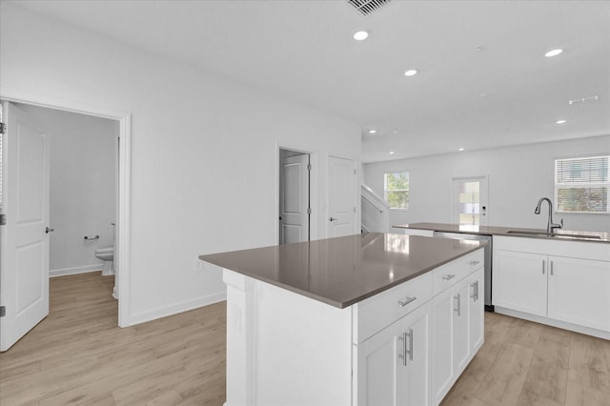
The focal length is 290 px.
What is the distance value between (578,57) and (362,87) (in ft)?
7.12

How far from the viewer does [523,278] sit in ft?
9.54

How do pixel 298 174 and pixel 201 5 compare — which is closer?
pixel 201 5

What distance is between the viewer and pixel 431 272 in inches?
59.1

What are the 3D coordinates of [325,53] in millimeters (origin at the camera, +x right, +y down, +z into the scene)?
(205, -1490, 2906)

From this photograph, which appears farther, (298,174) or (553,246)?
(298,174)

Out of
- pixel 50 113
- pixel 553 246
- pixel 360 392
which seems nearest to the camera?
pixel 360 392

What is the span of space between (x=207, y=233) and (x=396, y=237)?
2.07 m

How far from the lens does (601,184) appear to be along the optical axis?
6.36 m

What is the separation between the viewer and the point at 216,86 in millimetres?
3393

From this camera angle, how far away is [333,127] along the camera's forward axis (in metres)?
4.86

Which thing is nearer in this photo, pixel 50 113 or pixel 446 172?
pixel 50 113

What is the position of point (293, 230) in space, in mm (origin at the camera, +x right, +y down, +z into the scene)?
(-197, 449, 4805)

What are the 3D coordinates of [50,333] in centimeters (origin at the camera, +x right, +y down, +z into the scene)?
(-223, 114, 256)

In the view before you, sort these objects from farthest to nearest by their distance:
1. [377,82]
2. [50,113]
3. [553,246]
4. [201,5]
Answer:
[50,113] > [377,82] > [553,246] > [201,5]

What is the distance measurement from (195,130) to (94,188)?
2.98 m

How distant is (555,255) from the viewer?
2719mm

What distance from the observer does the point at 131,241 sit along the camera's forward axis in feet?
9.12

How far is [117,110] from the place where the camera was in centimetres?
268

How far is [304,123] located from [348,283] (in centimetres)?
362

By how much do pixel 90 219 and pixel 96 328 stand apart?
295cm

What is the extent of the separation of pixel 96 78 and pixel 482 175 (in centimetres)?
870

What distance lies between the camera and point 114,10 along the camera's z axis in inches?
89.7
